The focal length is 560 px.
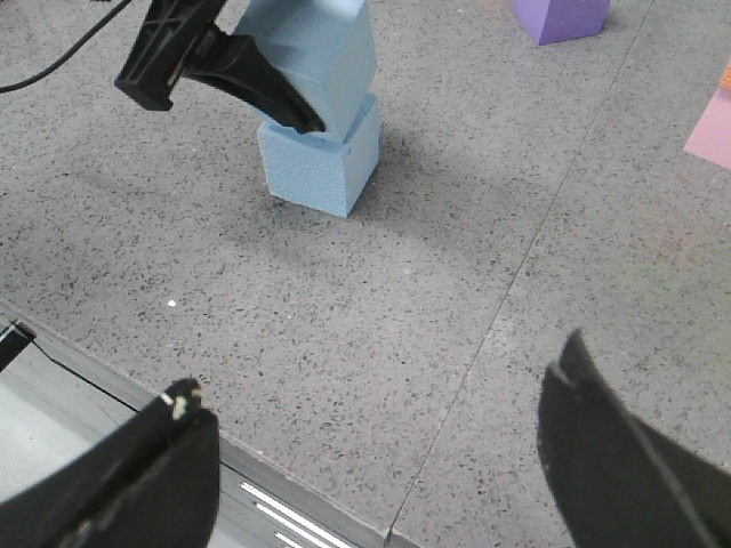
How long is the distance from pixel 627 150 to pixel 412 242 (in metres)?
0.19

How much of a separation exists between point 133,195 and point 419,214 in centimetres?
20.3

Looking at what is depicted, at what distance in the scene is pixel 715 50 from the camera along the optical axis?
49.3cm

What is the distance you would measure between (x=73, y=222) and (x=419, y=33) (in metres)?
0.33

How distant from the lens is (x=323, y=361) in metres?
0.32

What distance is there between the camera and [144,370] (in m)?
0.32

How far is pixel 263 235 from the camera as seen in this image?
37.9 centimetres

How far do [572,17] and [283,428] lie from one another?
415 mm

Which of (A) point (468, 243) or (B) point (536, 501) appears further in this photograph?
(A) point (468, 243)

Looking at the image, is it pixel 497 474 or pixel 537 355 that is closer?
pixel 497 474

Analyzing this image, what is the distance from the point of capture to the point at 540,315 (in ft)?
1.12

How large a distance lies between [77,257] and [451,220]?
249 millimetres

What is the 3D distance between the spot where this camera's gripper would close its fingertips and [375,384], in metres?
0.20

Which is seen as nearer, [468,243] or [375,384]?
[375,384]

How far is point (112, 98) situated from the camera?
462 millimetres

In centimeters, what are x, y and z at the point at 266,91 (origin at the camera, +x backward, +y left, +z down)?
(-28.6, 4.8, -8.6)

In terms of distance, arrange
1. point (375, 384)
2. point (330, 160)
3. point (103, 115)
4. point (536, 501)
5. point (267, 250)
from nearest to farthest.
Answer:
point (536, 501), point (375, 384), point (330, 160), point (267, 250), point (103, 115)

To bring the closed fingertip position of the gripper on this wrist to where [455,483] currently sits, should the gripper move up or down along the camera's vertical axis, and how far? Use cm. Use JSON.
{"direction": "down", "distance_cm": 8.0}

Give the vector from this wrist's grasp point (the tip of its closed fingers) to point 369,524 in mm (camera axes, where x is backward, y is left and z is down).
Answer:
(-158, -1, 96)

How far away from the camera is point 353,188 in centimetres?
37.9

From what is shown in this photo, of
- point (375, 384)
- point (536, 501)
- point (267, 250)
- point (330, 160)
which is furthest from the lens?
point (267, 250)

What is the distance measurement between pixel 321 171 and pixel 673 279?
231 millimetres

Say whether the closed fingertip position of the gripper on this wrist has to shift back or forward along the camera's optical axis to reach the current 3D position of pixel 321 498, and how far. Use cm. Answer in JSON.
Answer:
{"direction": "forward", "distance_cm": 16.7}

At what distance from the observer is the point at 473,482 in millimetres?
286

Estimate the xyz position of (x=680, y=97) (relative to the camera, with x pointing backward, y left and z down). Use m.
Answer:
(-0.457, -0.256, -0.131)

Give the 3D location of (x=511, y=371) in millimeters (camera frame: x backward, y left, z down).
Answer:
(-320, -85, 63)

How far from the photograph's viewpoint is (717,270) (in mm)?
359
